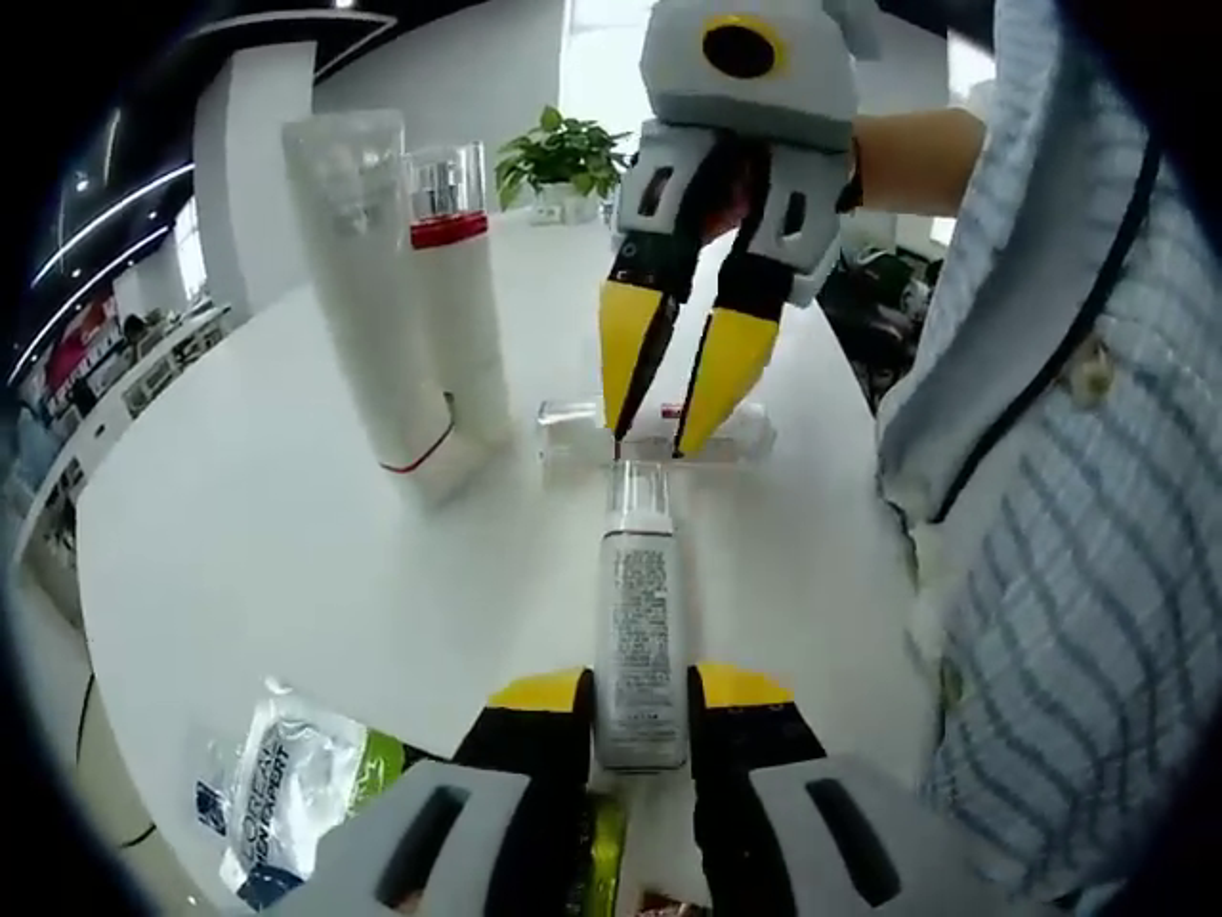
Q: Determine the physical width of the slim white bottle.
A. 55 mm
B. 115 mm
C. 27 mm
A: C
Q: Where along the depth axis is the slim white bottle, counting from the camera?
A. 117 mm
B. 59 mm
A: A
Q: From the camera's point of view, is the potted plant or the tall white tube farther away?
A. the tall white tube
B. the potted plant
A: B
